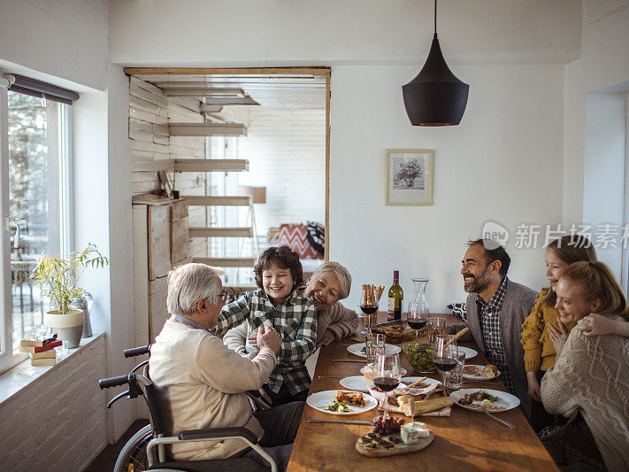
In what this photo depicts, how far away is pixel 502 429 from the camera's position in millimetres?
2088

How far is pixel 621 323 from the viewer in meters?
2.31

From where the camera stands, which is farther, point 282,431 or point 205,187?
point 205,187

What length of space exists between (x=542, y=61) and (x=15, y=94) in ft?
10.6

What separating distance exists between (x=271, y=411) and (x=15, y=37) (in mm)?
2242

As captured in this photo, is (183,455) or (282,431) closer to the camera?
(183,455)

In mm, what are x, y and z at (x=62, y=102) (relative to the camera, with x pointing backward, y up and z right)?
(-3986, 846, -1596)

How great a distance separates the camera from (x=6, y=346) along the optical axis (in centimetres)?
335

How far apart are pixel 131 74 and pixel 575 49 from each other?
2.99m

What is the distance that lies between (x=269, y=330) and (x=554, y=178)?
8.18ft

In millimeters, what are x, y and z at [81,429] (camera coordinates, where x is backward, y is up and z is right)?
(-3820, -1171, -1413)

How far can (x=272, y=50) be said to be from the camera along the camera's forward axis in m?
4.11

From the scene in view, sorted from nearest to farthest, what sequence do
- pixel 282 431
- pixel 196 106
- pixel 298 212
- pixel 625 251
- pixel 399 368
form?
pixel 399 368, pixel 282 431, pixel 625 251, pixel 196 106, pixel 298 212

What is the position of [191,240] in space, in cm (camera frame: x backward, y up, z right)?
(-586, -4, -115)

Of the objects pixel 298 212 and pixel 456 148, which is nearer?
pixel 456 148

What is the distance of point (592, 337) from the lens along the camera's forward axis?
233cm

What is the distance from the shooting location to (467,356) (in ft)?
9.71

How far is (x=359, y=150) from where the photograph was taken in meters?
4.27

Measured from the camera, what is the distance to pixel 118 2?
13.7 ft

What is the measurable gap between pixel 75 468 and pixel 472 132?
3273mm

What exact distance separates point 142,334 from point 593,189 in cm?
326

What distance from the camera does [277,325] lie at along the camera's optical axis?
10.1ft

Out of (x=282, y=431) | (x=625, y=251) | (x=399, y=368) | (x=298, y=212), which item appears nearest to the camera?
(x=399, y=368)
